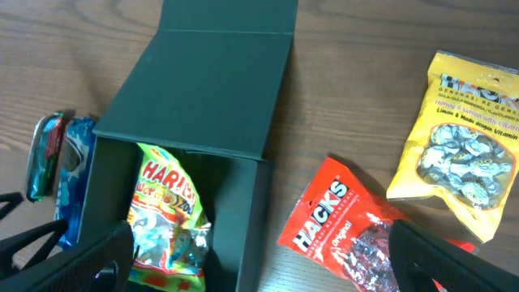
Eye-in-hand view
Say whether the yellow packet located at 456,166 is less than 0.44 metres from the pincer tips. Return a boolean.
True

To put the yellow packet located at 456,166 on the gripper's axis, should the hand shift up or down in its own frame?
In the tool frame, pointing straight at the yellow packet located at 456,166 requires the gripper to move down.

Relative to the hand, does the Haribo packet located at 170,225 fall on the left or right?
Looks like left.

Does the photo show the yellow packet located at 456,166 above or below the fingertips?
In the photo, the yellow packet located at 456,166 is above the fingertips.

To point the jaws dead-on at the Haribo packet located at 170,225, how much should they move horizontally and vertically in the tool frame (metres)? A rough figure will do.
To center the Haribo packet located at 170,225 on the tool axis, the gripper moves 0.11 metres to the left and 0.15 metres down.

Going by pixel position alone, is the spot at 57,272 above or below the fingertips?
In the camera image, the spot at 57,272 is below the fingertips.

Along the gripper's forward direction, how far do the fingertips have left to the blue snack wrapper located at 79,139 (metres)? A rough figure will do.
About 0.25 metres.

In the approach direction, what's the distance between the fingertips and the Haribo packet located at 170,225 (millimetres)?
Roughly 176 millimetres ahead of the tips.

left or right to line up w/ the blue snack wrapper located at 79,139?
Easy: left.

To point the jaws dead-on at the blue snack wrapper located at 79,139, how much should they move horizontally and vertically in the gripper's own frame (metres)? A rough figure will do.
Move the gripper 0.24 metres to the left and 0.07 metres down.

